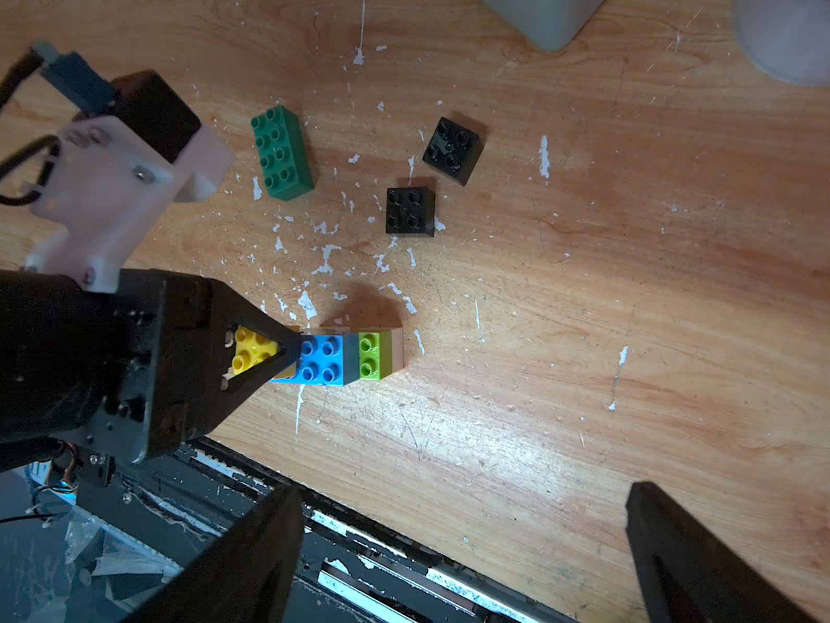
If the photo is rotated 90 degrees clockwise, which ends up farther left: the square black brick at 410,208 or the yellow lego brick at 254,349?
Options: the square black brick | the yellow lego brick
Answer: the yellow lego brick
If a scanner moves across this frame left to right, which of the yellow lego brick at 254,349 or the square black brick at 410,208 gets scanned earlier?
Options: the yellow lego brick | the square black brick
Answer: the yellow lego brick
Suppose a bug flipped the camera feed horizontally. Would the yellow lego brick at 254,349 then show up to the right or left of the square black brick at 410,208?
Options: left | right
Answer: right
